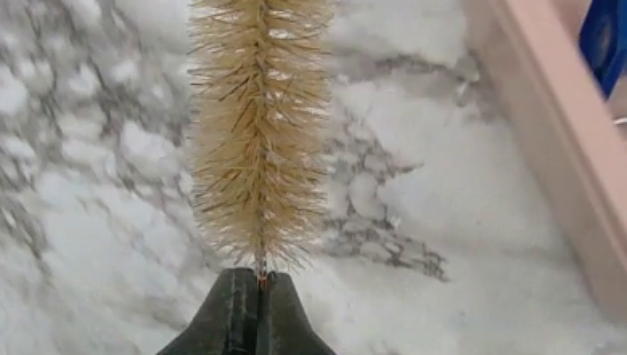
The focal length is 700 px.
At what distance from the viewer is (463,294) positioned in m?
0.33

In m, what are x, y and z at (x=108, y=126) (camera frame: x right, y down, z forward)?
(-0.110, -0.027, 0.372)

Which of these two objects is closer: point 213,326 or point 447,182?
point 213,326

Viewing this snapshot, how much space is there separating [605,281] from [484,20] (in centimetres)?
12.0

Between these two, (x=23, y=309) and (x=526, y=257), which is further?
(x=23, y=309)

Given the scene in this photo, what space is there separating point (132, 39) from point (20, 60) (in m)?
0.07

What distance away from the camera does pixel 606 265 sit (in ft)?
0.89

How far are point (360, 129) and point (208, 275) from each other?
106 mm

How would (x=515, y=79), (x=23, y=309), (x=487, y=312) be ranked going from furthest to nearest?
(x=23, y=309)
(x=487, y=312)
(x=515, y=79)

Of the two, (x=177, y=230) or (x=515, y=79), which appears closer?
(x=515, y=79)

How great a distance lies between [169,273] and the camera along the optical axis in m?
0.35

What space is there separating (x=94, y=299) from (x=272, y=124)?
26.0 cm

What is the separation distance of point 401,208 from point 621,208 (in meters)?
0.16

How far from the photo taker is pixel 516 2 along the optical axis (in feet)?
0.68

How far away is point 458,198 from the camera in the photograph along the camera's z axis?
0.34 metres

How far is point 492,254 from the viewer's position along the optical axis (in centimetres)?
33.4

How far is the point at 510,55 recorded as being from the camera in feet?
0.91

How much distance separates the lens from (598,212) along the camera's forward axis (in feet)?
0.65

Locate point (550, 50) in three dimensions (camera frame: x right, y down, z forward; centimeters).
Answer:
(6.8, -3.6, 20.4)

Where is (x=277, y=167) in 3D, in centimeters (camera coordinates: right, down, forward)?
(-0.7, -0.2, 12.6)

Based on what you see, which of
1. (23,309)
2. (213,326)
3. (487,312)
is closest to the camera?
(213,326)

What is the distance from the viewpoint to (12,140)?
1.236ft

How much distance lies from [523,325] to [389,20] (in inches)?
6.57
